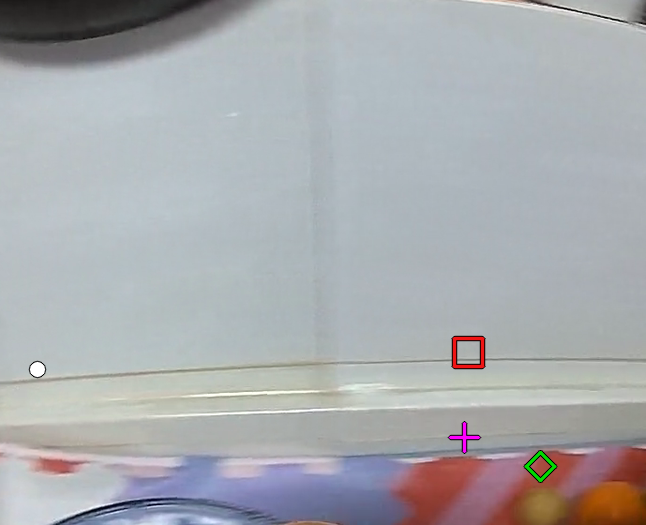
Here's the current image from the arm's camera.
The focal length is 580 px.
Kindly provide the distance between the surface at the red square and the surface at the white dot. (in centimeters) approximately 23.6 cm
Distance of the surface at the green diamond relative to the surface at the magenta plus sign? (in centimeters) approximately 4.7 cm
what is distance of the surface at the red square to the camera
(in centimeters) approximately 29.6 cm
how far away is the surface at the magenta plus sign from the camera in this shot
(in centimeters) approximately 29.8 cm
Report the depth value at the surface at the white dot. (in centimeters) approximately 29.0 cm
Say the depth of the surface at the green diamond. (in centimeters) approximately 29.0 cm
